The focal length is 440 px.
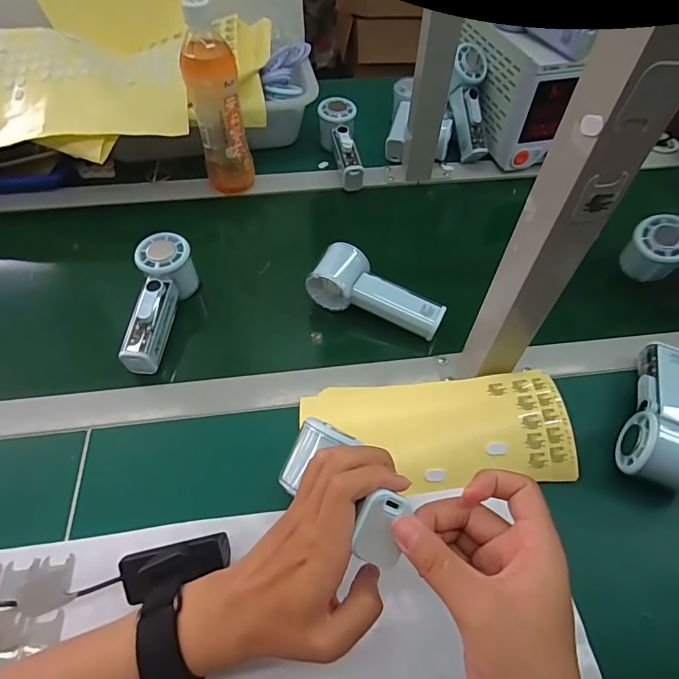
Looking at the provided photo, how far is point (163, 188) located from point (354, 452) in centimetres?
53.4

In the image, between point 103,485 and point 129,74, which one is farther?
point 129,74

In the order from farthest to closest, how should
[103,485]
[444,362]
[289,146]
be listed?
1. [289,146]
2. [444,362]
3. [103,485]

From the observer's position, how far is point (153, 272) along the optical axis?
0.471 meters

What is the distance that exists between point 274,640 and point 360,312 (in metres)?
0.334

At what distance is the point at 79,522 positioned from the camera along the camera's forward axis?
37.3 cm

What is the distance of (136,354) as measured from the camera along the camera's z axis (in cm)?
43.2

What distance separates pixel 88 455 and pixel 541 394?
41.7 cm

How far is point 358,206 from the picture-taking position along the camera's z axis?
0.750m

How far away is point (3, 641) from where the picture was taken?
0.997ft

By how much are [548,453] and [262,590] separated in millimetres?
268

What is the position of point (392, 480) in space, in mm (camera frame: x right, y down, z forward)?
(31, 81, 255)

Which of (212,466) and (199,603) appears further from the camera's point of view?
(212,466)

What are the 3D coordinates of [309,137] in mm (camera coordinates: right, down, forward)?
(-48, -318, 698)

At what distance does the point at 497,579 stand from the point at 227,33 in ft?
2.475

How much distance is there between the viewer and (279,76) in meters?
0.666

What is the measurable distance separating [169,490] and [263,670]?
16.7 centimetres

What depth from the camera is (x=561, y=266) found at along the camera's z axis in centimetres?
32.7

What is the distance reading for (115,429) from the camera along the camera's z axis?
41.3 cm

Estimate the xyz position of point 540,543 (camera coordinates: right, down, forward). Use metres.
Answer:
(0.101, 0.102, 0.222)

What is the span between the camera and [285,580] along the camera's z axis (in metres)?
0.247

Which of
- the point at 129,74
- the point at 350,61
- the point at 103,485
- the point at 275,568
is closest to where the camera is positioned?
the point at 275,568

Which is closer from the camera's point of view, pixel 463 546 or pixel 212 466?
pixel 463 546
